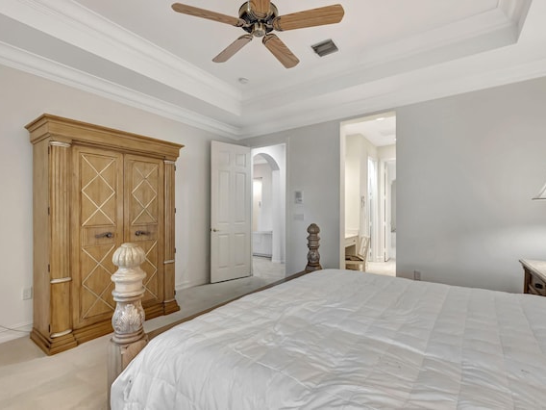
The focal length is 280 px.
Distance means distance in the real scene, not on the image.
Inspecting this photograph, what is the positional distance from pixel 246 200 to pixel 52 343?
325 cm

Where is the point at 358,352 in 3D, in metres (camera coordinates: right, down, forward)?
(0.30, 0.53, 1.00)

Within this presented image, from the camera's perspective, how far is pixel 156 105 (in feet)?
12.1

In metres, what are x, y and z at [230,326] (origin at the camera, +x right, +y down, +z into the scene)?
(-0.19, 0.53, 1.19)

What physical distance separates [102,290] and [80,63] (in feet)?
7.38

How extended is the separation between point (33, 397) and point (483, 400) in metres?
2.44

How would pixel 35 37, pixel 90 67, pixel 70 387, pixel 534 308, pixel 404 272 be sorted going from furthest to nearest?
pixel 404 272, pixel 90 67, pixel 35 37, pixel 70 387, pixel 534 308

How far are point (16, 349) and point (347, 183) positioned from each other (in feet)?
17.2

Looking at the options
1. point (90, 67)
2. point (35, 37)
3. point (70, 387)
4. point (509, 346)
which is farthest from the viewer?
point (90, 67)

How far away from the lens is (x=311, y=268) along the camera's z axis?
8.31ft

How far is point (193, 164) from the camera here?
429 cm

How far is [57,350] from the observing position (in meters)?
2.25

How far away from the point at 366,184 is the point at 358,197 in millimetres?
471

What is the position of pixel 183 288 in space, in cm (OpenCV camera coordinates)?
(-135, 125, 410)

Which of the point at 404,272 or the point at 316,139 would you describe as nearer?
the point at 404,272

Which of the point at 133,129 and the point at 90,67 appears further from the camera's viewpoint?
the point at 133,129

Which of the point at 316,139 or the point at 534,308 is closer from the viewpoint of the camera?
the point at 534,308

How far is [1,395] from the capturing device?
1.75 m

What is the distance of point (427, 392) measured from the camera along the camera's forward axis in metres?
0.78

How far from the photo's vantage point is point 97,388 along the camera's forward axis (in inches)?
72.5

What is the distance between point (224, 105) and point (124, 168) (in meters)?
1.79

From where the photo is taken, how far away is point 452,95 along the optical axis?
10.5ft

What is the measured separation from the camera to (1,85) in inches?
97.6
